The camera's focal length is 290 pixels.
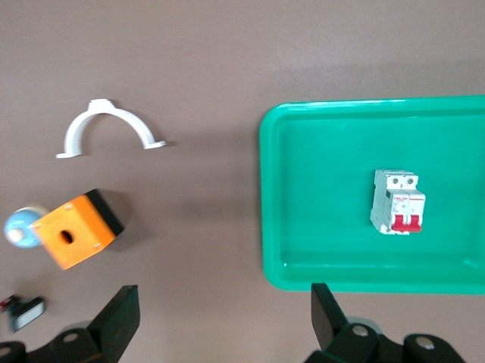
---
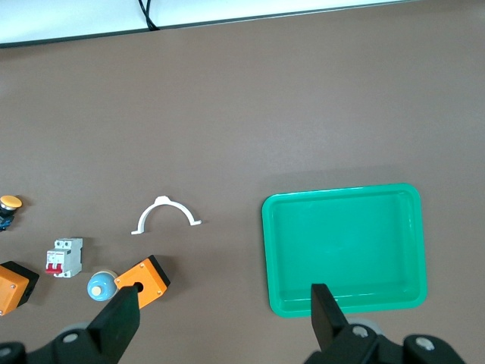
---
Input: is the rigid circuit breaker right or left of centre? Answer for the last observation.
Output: left
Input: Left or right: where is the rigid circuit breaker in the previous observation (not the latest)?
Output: right
